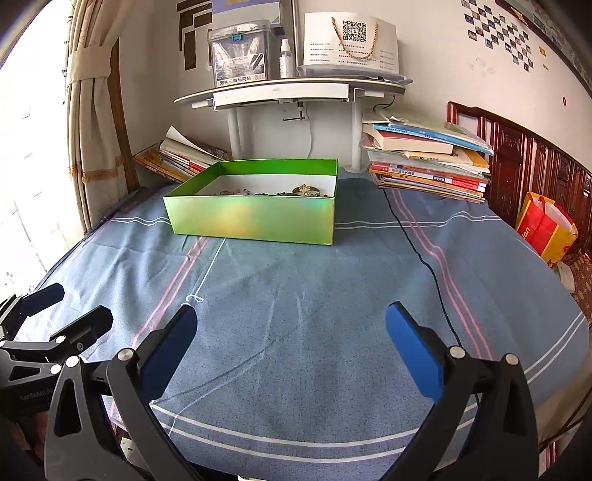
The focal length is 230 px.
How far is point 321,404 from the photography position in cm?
14.5

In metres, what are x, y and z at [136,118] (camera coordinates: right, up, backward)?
(-0.480, 0.375, -0.502)

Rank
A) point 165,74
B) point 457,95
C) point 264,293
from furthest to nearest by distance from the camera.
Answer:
point 165,74 > point 457,95 > point 264,293

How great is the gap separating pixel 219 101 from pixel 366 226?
347 millimetres

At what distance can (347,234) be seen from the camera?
0.341 meters

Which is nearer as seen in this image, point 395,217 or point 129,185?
point 395,217

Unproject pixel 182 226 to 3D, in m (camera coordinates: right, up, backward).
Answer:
(-0.187, 0.023, -0.355)

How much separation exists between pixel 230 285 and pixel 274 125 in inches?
21.38

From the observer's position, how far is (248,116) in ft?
2.020

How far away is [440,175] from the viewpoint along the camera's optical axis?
0.425 m

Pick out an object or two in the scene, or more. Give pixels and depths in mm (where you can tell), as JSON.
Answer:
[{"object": "shiny green box", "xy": [252, 218], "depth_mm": 317}, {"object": "black cable", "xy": [422, 261]}, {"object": "red-yellow bag", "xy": [547, 229]}]

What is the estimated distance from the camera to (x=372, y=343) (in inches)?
7.39

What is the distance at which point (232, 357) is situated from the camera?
183 millimetres

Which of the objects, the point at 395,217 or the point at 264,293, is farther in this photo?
the point at 395,217

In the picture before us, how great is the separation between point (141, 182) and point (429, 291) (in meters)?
0.751

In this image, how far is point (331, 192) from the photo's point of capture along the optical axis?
460 mm

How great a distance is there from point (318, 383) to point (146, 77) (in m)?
0.891

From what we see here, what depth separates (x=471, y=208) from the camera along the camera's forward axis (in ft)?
1.258
